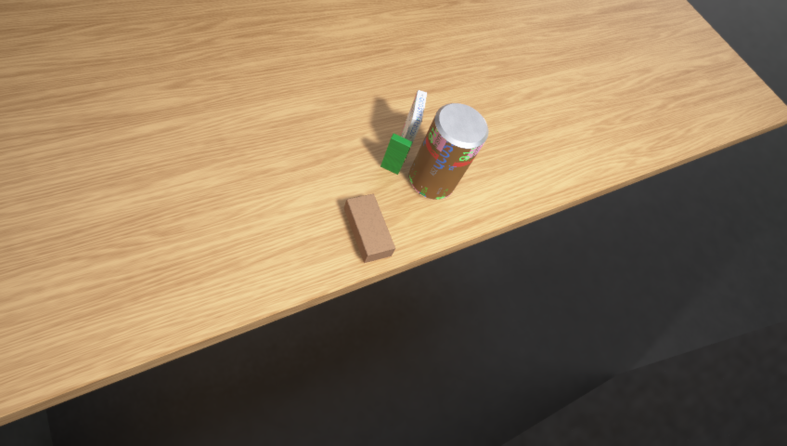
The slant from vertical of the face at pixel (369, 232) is 90°.
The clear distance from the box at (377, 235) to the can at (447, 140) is 6cm.
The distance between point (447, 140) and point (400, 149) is 8cm.
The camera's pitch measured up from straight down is 32°.
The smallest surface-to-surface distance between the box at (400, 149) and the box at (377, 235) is 6cm.
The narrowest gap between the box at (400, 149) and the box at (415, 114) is 1cm.
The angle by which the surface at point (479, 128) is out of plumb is 90°.
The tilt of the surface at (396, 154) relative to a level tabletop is 90°.
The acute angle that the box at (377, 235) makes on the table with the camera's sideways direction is 69°.
